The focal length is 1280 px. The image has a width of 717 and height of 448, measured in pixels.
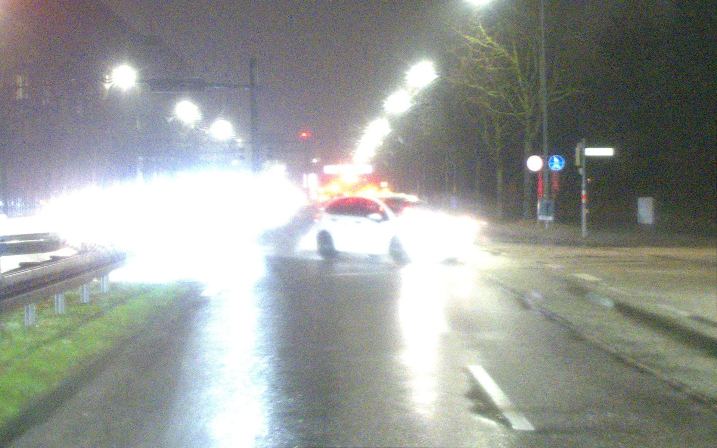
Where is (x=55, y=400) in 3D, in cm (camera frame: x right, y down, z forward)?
(-210, 126, 896)

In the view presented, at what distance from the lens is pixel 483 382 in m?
10.7

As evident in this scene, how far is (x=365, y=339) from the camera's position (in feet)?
44.4

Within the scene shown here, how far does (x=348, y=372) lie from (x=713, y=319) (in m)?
6.28

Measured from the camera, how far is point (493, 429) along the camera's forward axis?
853cm

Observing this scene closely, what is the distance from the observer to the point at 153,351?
1260cm

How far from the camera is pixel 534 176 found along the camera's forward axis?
2083 inches

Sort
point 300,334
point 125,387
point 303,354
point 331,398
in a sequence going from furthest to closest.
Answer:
1. point 300,334
2. point 303,354
3. point 125,387
4. point 331,398

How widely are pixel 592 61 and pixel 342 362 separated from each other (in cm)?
4330

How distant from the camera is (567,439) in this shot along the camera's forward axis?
823 centimetres

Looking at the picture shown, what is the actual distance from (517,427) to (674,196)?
56343 mm

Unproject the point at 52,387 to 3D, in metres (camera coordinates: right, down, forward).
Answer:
(-2.17, 1.20, 9.17)

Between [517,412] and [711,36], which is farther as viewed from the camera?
[711,36]

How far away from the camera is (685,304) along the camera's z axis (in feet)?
58.8

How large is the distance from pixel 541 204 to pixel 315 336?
1571 inches

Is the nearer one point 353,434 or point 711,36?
point 353,434

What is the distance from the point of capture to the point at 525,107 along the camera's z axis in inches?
2266

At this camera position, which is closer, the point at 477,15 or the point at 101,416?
the point at 101,416

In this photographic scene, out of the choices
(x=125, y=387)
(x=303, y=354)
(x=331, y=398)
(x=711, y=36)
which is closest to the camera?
(x=331, y=398)

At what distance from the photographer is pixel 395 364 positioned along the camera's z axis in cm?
1172

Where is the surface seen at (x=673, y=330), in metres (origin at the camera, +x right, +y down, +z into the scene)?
(3.51, 1.23, 14.19)

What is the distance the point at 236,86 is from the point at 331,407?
121 ft

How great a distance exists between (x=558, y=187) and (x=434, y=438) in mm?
45217
